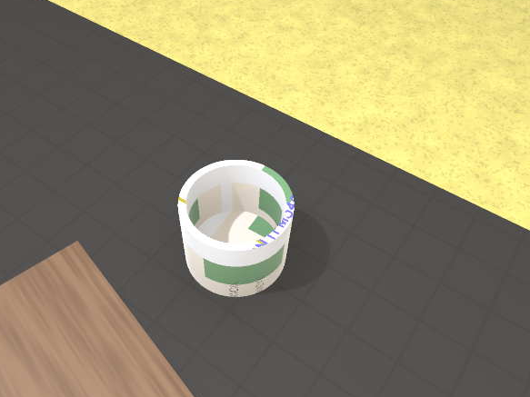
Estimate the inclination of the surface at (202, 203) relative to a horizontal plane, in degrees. 90°
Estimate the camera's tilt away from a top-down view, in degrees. 39°
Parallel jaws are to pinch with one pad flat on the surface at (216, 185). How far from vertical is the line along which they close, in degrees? 90°
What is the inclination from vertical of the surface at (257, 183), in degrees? 0°
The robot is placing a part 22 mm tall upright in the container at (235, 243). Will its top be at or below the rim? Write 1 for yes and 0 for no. 1
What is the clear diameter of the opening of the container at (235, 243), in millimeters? 49 mm
